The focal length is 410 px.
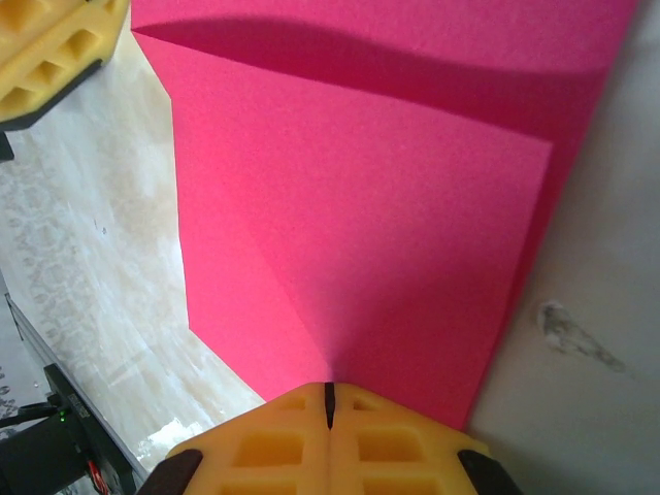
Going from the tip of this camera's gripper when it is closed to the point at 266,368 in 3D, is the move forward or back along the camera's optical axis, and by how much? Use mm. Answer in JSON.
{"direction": "forward", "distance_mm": 18}

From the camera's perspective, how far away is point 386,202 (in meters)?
0.067

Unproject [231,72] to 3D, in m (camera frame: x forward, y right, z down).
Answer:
(0.083, -0.020, -0.037)

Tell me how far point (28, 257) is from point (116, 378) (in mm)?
169

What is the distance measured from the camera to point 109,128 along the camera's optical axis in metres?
0.140

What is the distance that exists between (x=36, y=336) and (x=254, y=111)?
50.9 cm

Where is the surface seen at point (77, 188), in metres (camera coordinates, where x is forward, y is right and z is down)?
(0.185, -0.116, -0.029)

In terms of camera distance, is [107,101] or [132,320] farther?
[132,320]

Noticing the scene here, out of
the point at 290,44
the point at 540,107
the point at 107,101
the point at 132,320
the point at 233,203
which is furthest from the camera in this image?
the point at 132,320

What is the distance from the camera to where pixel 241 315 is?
112 mm

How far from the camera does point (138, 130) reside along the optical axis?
0.124 m

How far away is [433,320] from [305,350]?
0.038 meters

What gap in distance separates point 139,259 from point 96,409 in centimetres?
24.7

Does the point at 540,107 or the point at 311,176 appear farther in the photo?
the point at 311,176

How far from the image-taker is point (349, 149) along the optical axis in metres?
0.069

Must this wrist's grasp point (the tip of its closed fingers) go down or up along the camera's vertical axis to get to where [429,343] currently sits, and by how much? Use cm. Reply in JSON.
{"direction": "up", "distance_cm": 2.0}

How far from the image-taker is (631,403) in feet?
0.169

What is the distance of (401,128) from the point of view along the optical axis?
61mm

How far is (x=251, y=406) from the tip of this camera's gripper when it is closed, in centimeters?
4.6

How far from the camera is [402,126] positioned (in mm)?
61

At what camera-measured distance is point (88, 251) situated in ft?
0.672

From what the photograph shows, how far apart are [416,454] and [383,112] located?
0.185 feet

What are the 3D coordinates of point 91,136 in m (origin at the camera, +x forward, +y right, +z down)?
(0.154, -0.092, -0.044)

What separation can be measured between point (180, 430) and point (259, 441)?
0.140 m

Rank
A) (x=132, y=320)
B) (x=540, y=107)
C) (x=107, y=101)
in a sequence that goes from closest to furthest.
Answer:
1. (x=540, y=107)
2. (x=107, y=101)
3. (x=132, y=320)

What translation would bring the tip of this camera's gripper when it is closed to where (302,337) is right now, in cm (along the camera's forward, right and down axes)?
(0.2, -0.7, -1.5)

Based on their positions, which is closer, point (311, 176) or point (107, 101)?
point (311, 176)
